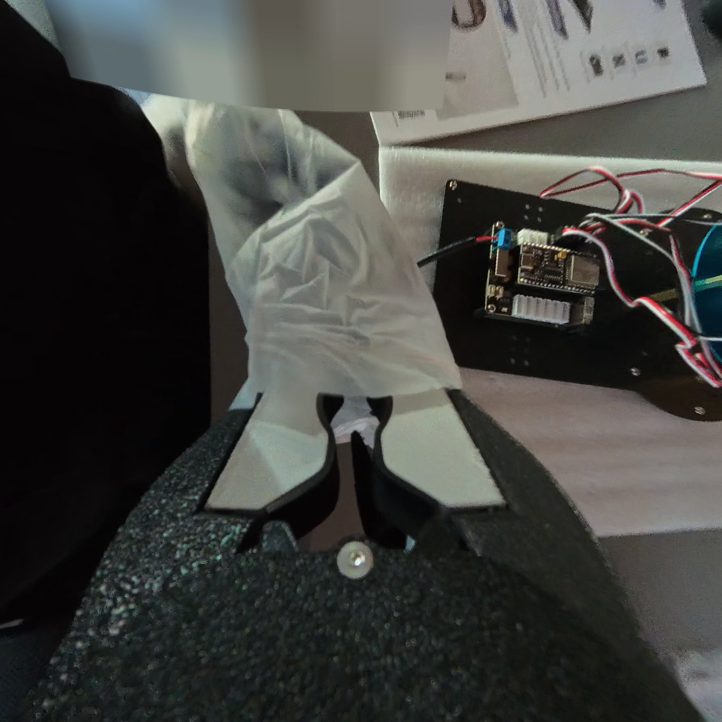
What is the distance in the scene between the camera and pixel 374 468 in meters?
0.075

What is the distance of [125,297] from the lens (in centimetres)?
22.0

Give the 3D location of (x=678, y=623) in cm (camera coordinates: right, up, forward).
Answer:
(22.8, -18.8, 22.3)

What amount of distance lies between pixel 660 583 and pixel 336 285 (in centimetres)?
31.5

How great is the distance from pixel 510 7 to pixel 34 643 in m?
0.591

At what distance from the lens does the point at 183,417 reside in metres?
0.273

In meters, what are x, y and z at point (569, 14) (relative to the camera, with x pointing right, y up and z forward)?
(0.168, 0.279, 0.251)

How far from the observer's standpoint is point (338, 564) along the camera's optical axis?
0.051 metres

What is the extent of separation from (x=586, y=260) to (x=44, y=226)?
31.3 centimetres

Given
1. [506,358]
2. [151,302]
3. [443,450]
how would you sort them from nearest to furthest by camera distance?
[443,450] → [506,358] → [151,302]

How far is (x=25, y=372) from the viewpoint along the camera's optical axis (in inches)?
6.58

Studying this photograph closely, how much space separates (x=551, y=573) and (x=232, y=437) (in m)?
0.072

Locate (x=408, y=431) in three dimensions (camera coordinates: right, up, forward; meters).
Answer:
(0.012, -0.018, 0.081)

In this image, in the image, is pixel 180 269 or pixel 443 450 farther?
pixel 180 269

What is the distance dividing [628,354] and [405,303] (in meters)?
0.210

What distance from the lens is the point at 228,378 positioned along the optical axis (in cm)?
20.8

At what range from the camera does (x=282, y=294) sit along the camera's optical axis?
0.350ft

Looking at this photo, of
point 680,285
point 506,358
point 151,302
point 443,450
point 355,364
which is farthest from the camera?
point 151,302

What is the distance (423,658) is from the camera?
4.1 cm

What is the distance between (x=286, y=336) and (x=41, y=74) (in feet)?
0.727

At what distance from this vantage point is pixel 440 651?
0.042m

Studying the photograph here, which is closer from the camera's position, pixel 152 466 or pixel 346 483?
pixel 346 483

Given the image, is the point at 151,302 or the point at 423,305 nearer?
the point at 423,305
